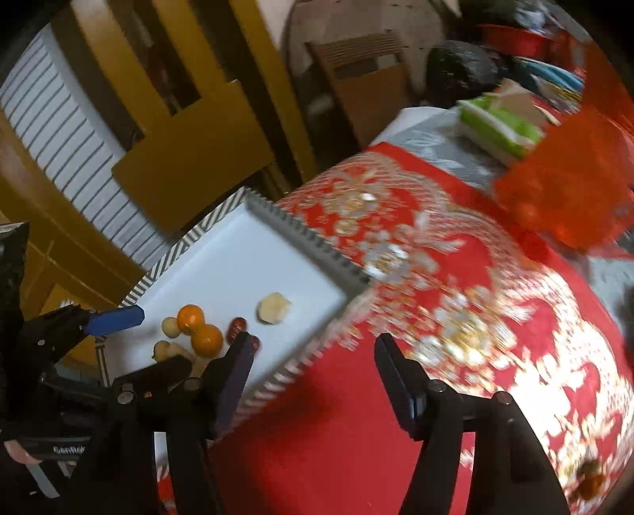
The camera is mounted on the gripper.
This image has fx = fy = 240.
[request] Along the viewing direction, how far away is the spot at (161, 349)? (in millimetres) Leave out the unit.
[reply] 221
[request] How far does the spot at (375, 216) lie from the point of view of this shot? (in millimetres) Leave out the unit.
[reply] 271
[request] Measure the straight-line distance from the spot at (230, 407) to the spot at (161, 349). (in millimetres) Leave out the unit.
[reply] 200
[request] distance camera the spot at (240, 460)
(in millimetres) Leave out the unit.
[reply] 168
